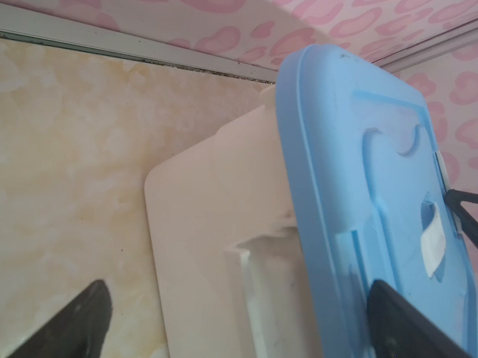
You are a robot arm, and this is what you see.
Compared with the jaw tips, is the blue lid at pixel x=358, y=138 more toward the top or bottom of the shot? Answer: top
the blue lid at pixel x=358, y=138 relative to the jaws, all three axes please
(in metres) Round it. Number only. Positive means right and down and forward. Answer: 0.06, -0.04, 0.04
